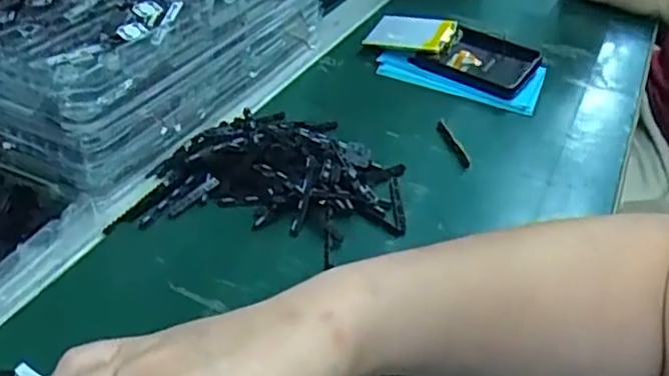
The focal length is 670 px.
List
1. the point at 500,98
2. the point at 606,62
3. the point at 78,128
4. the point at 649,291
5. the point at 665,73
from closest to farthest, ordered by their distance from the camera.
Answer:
the point at 649,291
the point at 78,128
the point at 500,98
the point at 606,62
the point at 665,73

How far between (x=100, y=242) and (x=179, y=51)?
15.4 cm

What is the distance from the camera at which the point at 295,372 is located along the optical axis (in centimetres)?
26.8

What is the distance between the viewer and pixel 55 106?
424mm

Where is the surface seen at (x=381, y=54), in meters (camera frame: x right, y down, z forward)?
(0.047, -0.134, 0.673)

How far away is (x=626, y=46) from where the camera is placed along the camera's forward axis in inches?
30.46

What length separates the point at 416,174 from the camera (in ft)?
1.71

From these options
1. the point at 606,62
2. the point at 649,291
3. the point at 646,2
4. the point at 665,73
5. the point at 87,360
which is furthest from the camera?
the point at 665,73

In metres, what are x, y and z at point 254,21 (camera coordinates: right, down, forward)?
(-0.067, -0.140, 0.564)

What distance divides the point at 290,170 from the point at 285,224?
0.144 ft

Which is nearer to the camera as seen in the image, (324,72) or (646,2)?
(324,72)

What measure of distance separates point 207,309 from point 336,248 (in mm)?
95

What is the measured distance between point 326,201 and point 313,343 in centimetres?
20.1

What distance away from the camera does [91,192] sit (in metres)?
0.45

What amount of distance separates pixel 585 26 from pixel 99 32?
1.882 ft

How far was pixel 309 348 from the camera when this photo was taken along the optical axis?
0.28 meters

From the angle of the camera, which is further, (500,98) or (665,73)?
(665,73)

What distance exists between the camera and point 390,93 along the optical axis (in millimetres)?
646

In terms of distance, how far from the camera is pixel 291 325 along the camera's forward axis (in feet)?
0.93

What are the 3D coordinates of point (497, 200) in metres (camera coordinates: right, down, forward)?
(0.124, 0.010, 0.514)

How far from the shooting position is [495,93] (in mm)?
629

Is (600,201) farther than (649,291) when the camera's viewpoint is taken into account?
Yes

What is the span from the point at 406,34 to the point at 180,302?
40.9 cm
